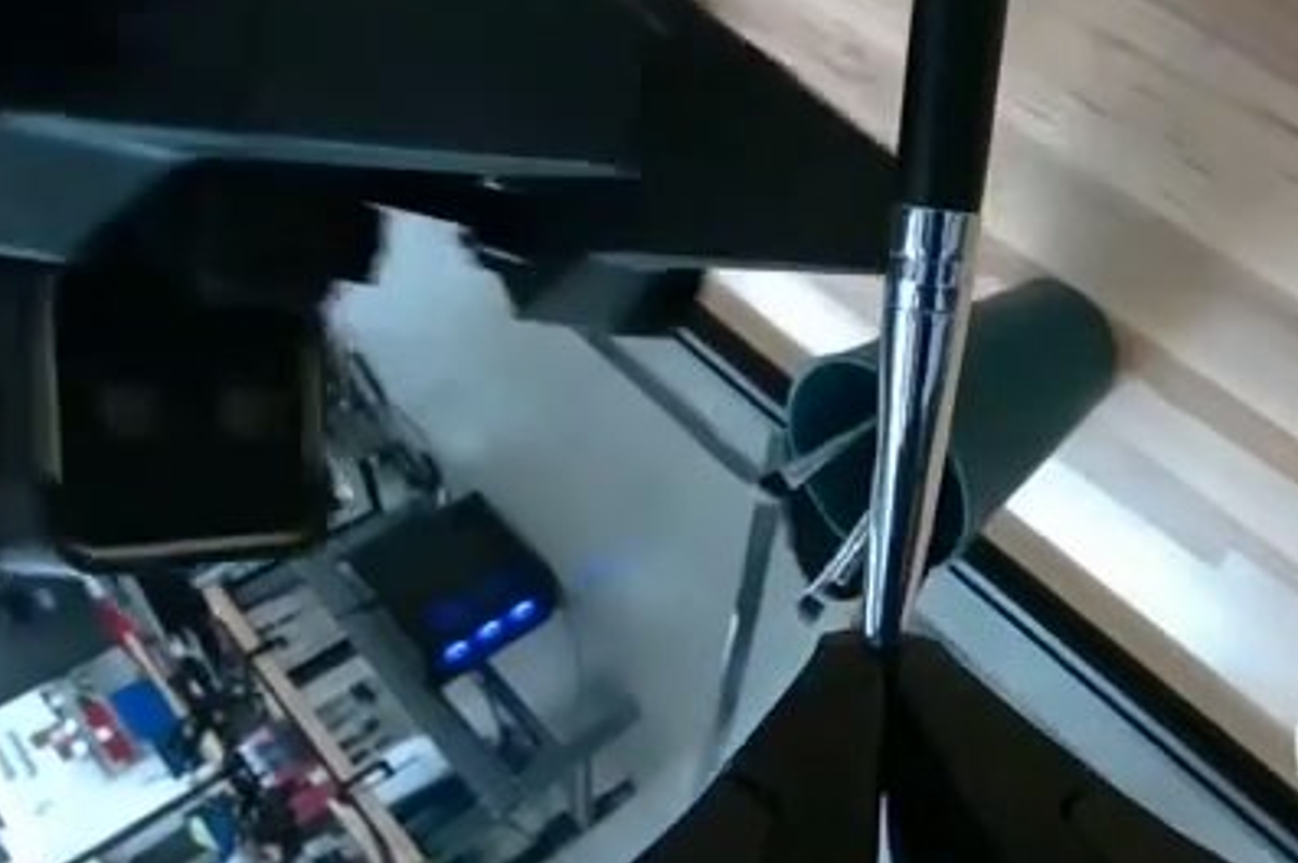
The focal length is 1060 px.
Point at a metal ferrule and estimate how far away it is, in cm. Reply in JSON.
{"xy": [890, 576], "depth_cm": 10.0}
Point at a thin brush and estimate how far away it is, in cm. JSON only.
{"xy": [946, 73], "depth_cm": 8.9}
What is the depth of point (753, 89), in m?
0.139
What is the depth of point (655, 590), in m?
3.018
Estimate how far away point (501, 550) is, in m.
3.423
